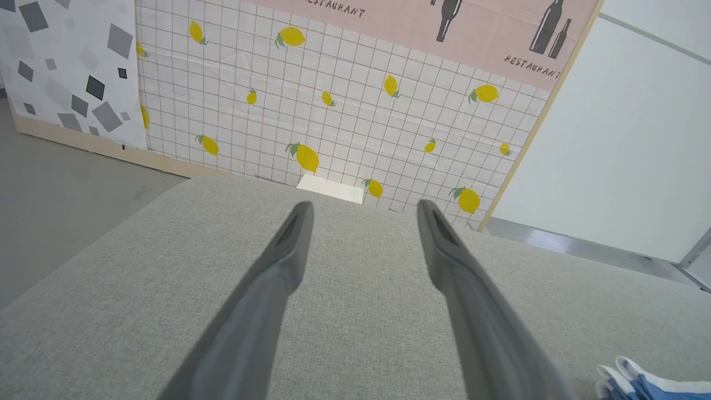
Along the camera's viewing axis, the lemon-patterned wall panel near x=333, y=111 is 85.7 cm out.
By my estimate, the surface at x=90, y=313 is 20.8 cm from the camera.
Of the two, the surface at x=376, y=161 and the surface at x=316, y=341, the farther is the surface at x=376, y=161.
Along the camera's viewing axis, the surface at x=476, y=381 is 6.2 cm out.
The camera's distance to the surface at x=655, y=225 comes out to 114.2 cm.
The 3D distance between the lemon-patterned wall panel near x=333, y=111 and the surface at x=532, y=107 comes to 60.4 cm.
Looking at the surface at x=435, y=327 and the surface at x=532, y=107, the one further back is the surface at x=532, y=107.
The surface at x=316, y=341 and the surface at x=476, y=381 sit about 18.9 cm from each other.
